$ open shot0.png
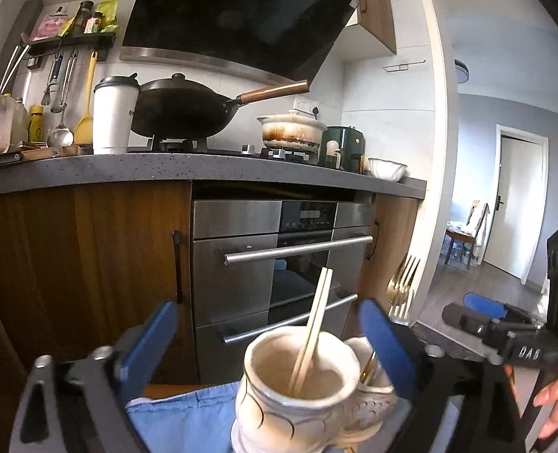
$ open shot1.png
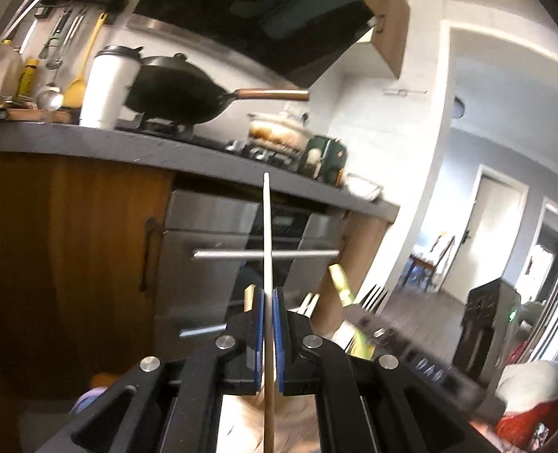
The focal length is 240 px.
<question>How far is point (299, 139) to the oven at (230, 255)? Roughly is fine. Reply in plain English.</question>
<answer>About 53 cm.</answer>
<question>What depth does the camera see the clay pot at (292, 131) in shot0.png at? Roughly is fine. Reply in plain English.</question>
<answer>It's about 78 cm away.</answer>
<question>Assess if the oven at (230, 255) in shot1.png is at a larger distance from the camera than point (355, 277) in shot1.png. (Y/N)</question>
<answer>N</answer>
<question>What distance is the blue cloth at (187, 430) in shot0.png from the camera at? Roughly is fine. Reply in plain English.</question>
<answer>Maybe 18 cm.</answer>
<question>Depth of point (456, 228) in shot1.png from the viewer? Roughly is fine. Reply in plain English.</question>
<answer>275 cm or so.</answer>
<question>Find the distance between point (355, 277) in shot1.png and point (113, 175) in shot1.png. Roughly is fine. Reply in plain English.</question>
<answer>Roughly 104 cm in a straight line.</answer>
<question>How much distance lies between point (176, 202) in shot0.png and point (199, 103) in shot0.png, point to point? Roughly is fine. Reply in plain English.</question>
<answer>Straight line: 28 cm.</answer>
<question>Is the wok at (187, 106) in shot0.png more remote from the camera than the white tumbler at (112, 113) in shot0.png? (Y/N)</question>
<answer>Y</answer>
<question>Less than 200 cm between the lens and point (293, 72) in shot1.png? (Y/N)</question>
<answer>Y</answer>
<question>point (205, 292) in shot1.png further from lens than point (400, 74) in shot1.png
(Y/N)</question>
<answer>N</answer>
